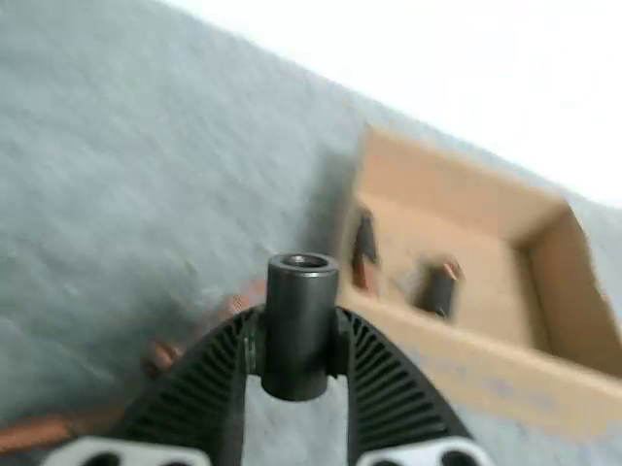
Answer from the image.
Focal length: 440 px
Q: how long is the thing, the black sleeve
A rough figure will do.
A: approx. 40 mm
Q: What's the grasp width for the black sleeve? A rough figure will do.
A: approx. 18 mm
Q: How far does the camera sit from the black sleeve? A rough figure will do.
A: approx. 113 mm
